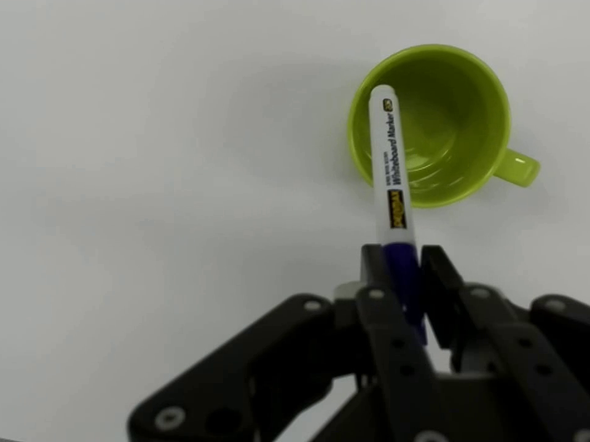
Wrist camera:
### depth from camera for the yellow mug at pixel <456, 116>
Options: 0.534 metres | 0.291 metres | 0.086 metres | 0.159 metres
0.291 metres

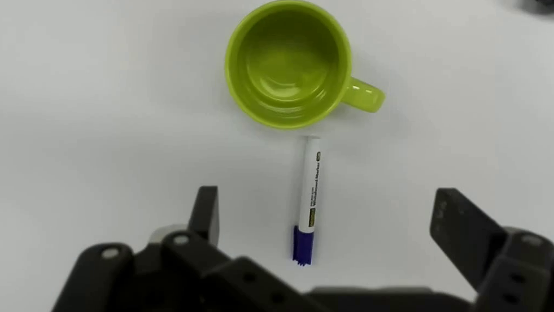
### depth from camera for the mug at pixel <288, 64>
Options: 0.483 metres | 0.339 metres | 0.689 metres | 0.237 metres
0.339 metres

